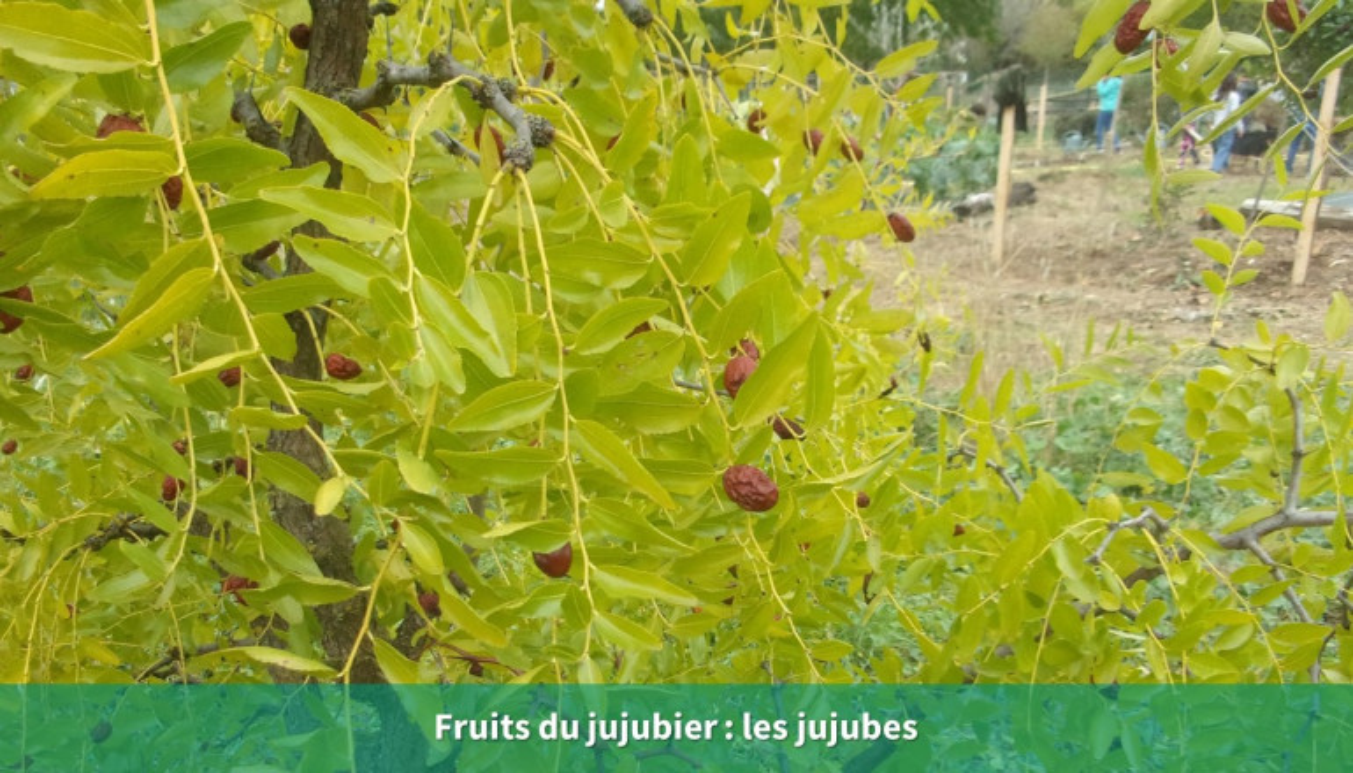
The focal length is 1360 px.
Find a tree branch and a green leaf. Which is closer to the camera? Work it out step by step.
Tree branch: pixel (477, 88), depth ≈ 65.5 cm
Green leaf: pixel (106, 174), depth ≈ 52.1 cm
Depths: 52.1 < 65.5
Closer to the camera: green leaf
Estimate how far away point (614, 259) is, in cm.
60.1
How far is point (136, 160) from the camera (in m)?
0.523
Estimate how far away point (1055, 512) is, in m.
0.757
